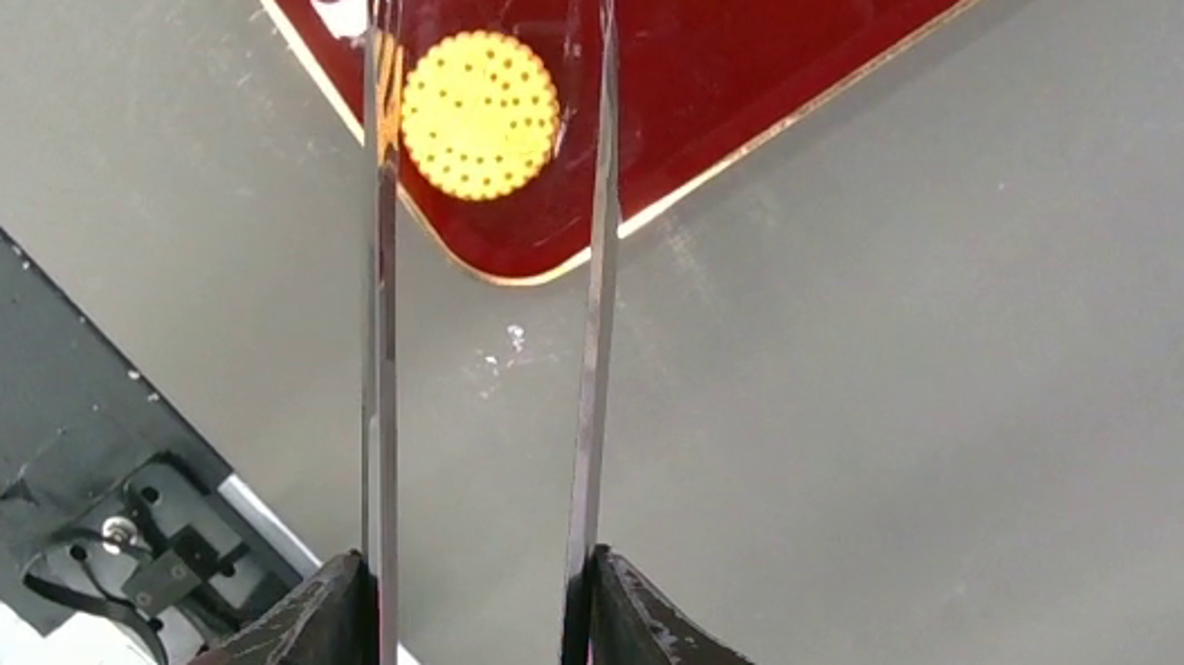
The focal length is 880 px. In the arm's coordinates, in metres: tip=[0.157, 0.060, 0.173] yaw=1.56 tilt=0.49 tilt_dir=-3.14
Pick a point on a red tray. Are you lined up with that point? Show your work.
Red tray: at (753, 10)
Going straight down, the gripper lands at: (490, 328)
Offset right in the picture ~ 0.078 m
Offset up in the picture ~ 0.100 m
Picture right, in the arm's axes = (cos(yaw), sin(yaw)) = (cos(1.56), sin(1.56)) = (0.011, 1.000)
Picture up, in the arm's axes = (-sin(yaw), cos(yaw)) = (-1.000, 0.011)
Move = offset right * picture right + offset up * picture up = 0.078 * (0.011, 1.000) + 0.100 * (-1.000, 0.011) = (-0.099, 0.079) m
Goal = tip + move = (0.157, 0.060) + (-0.099, 0.079) = (0.058, 0.139) m
Distance to move = sqrt((-0.099)**2 + 0.079**2) = 0.127 m
Lined up (within 0.02 m)? 0.127 >= 0.02, so no
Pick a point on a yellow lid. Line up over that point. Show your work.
Yellow lid: at (479, 99)
Going straight down, the gripper lands at: (490, 328)
Offset right in the picture ~ -0.004 m
Offset up in the picture ~ 0.074 m
Picture right, in the arm's axes = (cos(yaw), sin(yaw)) = (cos(1.56), sin(1.56)) = (0.011, 1.000)
Picture up, in the arm's axes = (-sin(yaw), cos(yaw)) = (-1.000, 0.011)
Move = offset right * picture right + offset up * picture up = -0.004 * (0.011, 1.000) + 0.074 * (-1.000, 0.011) = (-0.074, -0.003) m
Goal = tip + move = (0.157, 0.060) + (-0.074, -0.003) = (0.083, 0.057) m
Distance to move = sqrt((-0.074)**2 + (-0.003)**2) = 0.074 m
Already lined up (within 0.02 m)? 0.074 >= 0.02, so no
